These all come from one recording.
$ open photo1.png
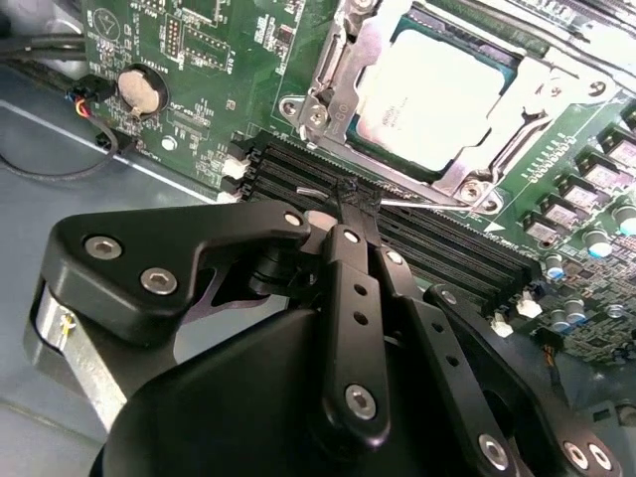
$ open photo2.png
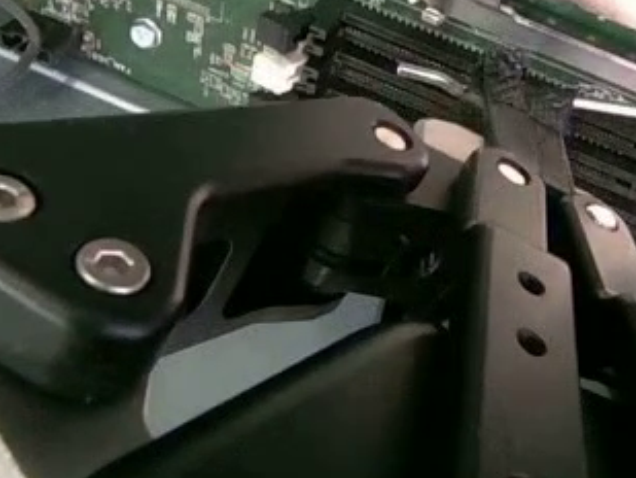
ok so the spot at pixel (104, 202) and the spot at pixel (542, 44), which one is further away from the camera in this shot the spot at pixel (542, 44)
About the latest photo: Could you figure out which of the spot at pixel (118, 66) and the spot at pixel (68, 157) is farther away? the spot at pixel (118, 66)
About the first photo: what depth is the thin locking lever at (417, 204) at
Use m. 0.175 m
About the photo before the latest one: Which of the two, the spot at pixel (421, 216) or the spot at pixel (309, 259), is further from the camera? the spot at pixel (421, 216)
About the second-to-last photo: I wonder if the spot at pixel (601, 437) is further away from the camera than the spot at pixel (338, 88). yes
